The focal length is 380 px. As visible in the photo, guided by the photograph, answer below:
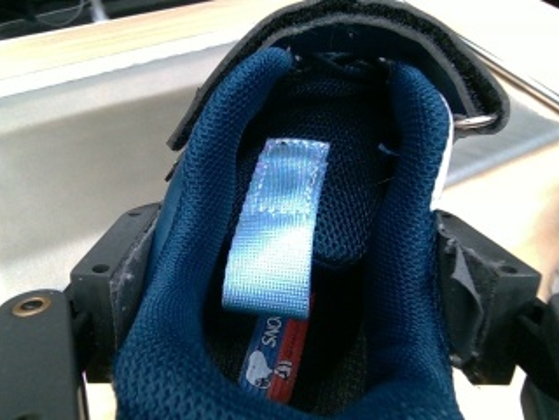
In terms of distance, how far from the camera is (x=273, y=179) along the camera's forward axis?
9.0cm

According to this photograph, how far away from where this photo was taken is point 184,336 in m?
0.065

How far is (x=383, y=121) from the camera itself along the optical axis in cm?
9.6

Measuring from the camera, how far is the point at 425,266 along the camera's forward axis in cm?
8.1

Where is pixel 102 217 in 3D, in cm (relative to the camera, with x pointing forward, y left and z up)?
(23.9, 11.5, -0.5)

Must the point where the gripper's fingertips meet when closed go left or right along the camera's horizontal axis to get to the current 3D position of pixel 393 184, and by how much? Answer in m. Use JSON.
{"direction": "right", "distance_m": 0.024}

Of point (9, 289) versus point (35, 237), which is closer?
point (9, 289)

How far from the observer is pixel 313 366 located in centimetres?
8.4

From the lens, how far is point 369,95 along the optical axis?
97 mm

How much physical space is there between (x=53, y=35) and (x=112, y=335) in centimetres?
42.4

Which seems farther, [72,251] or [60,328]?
[72,251]

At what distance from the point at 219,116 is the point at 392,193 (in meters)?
0.042

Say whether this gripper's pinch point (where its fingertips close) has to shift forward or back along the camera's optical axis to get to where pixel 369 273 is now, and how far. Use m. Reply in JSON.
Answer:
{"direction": "back", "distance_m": 0.030}

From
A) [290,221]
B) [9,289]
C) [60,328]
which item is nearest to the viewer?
[60,328]

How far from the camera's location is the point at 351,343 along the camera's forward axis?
0.281 ft

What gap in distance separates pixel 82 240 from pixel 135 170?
63mm

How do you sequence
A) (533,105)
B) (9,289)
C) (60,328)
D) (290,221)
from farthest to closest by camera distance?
(533,105)
(9,289)
(290,221)
(60,328)

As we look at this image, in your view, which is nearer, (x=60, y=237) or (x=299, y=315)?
(x=299, y=315)

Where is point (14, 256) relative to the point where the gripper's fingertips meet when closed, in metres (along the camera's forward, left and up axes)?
(0.104, 0.162, -0.021)

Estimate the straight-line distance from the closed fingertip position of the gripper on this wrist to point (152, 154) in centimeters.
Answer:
19.4

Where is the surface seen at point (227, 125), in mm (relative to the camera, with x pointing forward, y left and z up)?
(80, 11, 18)

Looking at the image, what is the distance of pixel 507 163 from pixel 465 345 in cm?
27.2

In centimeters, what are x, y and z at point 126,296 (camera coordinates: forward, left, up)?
(7.1, 2.9, -1.7)

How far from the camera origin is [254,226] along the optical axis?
0.084 metres

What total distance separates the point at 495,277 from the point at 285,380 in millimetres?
45

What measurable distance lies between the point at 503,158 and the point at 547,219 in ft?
0.182

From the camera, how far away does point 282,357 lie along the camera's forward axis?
0.080m
